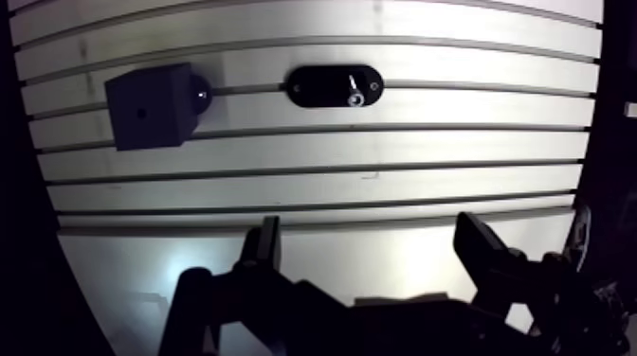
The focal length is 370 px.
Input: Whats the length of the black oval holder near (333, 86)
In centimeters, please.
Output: 10.8 cm.
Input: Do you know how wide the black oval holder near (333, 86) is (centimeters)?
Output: 4.6 cm.
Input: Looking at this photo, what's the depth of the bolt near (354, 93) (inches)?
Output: 13.5 in.
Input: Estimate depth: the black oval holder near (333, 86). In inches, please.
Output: 14.7 in.
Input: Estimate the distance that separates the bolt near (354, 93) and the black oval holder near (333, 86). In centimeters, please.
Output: 3.8 cm.
